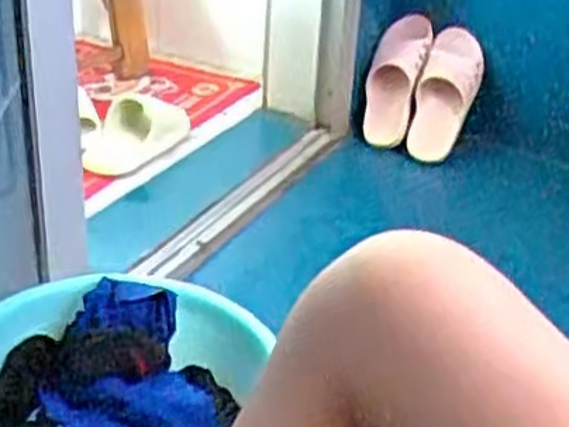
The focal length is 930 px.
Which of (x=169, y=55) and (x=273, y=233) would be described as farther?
(x=169, y=55)

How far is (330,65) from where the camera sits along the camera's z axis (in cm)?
149.3

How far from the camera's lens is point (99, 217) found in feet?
4.137

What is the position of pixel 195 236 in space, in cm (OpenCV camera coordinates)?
(-11.9, 3.0, 123.3)

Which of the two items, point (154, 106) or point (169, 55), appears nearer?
point (154, 106)

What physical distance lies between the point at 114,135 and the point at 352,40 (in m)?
0.402

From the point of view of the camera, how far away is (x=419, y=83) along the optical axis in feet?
4.944

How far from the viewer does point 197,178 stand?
1433 mm

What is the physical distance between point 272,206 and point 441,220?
0.298 m

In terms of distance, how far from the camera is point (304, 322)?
0.568 meters

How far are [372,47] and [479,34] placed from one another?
6.86 inches

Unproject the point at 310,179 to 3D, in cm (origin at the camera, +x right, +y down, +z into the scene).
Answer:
(3.8, -5.0, 139.3)

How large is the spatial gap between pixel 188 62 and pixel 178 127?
0.396 m

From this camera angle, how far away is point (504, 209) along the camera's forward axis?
1468mm

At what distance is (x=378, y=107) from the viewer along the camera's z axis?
4.973 ft

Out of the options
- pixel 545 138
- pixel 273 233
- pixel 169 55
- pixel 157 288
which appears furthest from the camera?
pixel 169 55

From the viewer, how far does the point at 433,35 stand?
4.949 feet

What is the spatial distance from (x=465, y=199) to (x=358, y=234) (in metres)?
0.186

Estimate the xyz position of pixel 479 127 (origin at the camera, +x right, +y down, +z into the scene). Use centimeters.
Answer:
(30.0, -13.2, 147.9)

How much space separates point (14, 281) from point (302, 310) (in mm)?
469

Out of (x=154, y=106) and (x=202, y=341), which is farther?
(x=154, y=106)

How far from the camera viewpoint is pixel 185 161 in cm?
143.1

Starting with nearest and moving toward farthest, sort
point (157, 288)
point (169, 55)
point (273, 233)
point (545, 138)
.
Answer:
1. point (157, 288)
2. point (273, 233)
3. point (545, 138)
4. point (169, 55)
